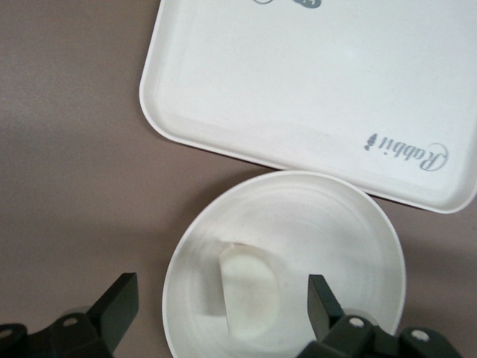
Please check if the fingers are aligned to the plate @ 311,223 within 50 millimetres. (Y/N)
=> N
How much further along its pointing direction must the tool tip go to reach the level of the plate @ 311,223? A rough figure will do. Spell it out.
=> eighty-two millimetres
